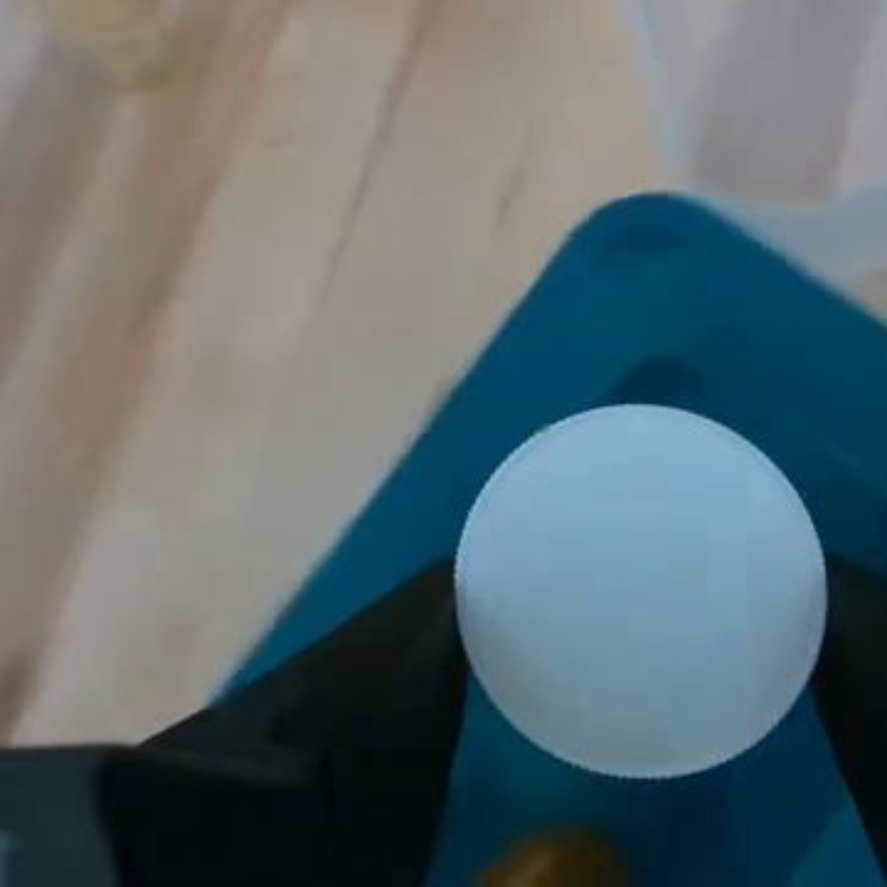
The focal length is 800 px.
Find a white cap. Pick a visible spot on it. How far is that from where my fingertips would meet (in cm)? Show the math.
Where the fingertips would meet: at (630, 591), depth ≈ 11.0 cm
White cap: at (639, 558), depth ≈ 9.5 cm
Ahead = object depth − fingertip depth = 9.5 − 11.0 = -1.5 cm
Right of the fingertips ≈ 0.0 cm
Down from the fingertips ≈ -0.7 cm
Total distance = √(ahead² + right² + down²) = √((-1.5)² + 0.0² + (-0.7)²) = 1.7 cm
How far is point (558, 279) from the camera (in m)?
0.153
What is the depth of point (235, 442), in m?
0.230
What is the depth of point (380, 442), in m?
0.224
